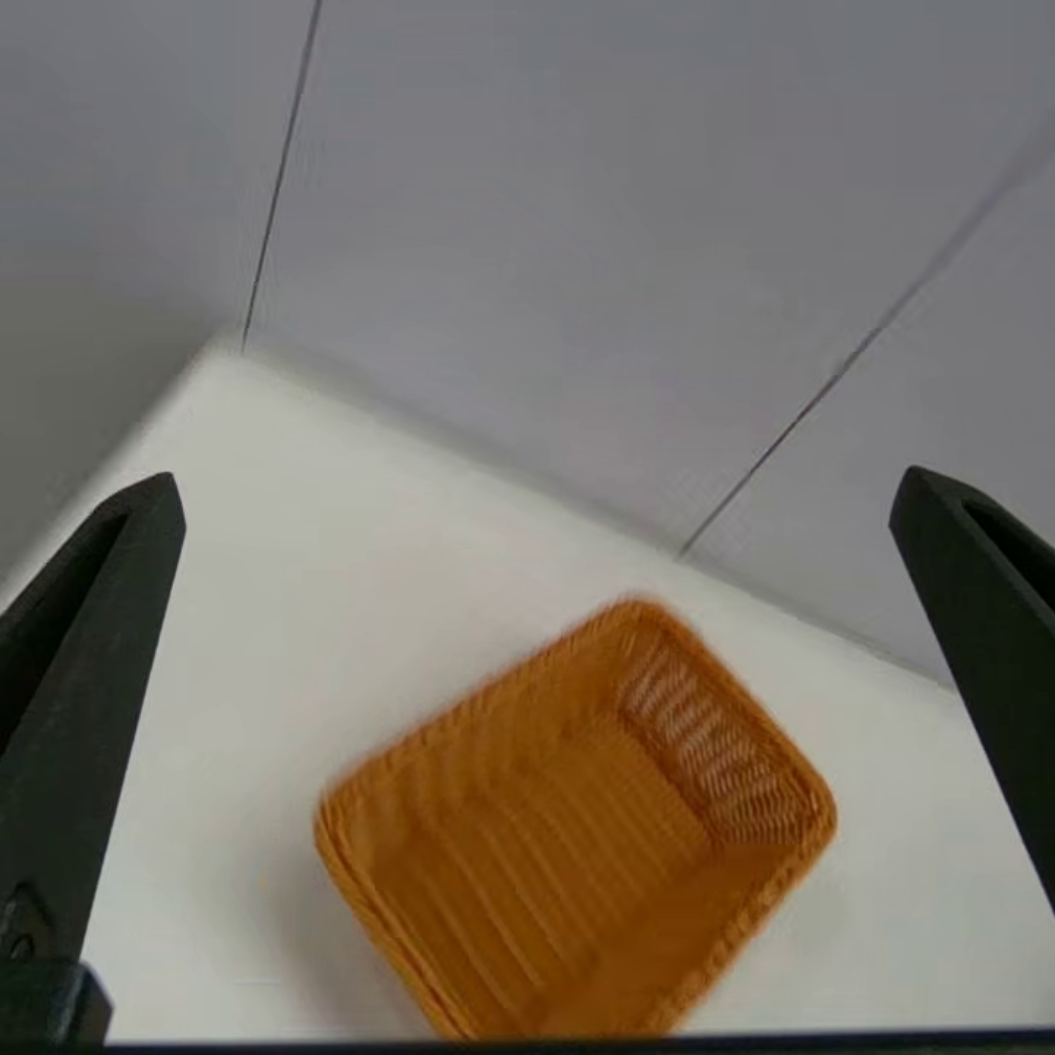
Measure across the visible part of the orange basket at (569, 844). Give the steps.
Physical span ≈ 19.5 cm
Opposite edges: (475, 692), (698, 999)
Span in pixels = √((698 − 475)² + (999 − 692)²) = 379 px
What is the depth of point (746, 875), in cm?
56.3
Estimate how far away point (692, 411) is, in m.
0.672
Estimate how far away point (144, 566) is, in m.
0.105
